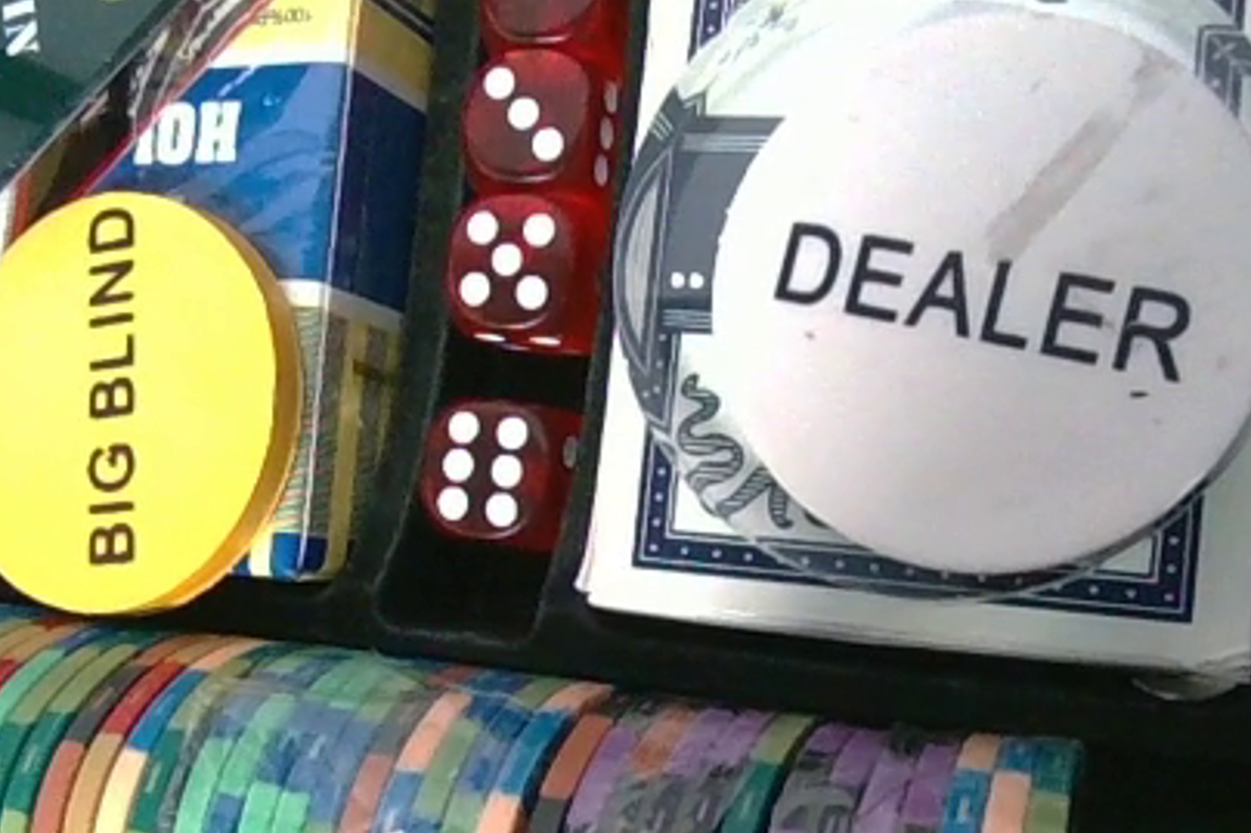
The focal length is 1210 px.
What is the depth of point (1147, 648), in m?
0.108
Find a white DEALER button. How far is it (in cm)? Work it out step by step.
Location: (1014, 264)
Opposite edges: (789, 492), (1212, 92)
Size in the image = √((1212 − 789)² + (492 − 92)²) = 582 px
Physical size ≈ 4.7 cm
Depth = focal length × physical size ÷ size in the image = 1210 × 4.7 ÷ 582 = 9.8 cm
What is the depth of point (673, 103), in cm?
11.8
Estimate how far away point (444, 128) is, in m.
0.140
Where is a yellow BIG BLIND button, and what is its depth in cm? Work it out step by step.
Location: (125, 373)
Opposite edges: (122, 196), (122, 611)
Size in the image = 611 − 196 = 415 px
Physical size ≈ 4.6 cm
Depth = focal length × physical size ÷ size in the image = 1210 × 4.6 ÷ 415 = 13.4 cm
